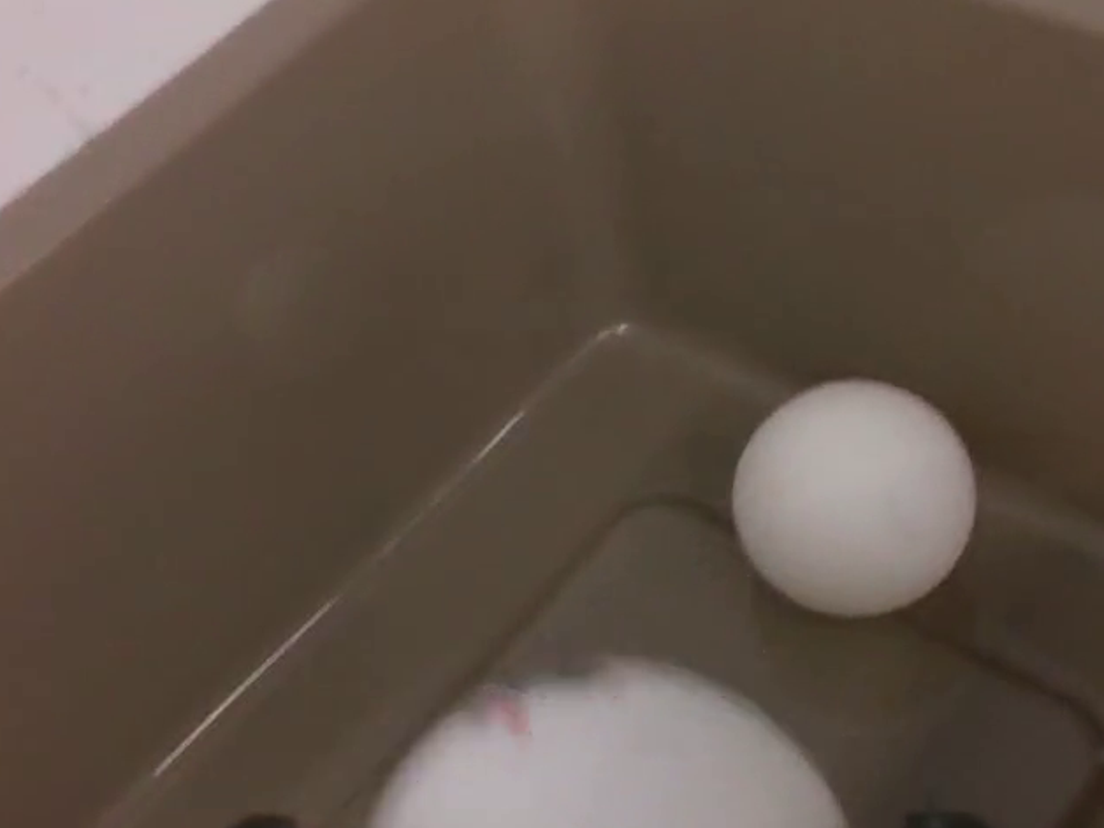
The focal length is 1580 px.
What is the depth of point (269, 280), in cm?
28.0
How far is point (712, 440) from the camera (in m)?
0.342
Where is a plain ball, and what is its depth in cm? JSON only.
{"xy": [858, 489], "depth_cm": 28.3}
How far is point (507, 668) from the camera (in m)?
0.313
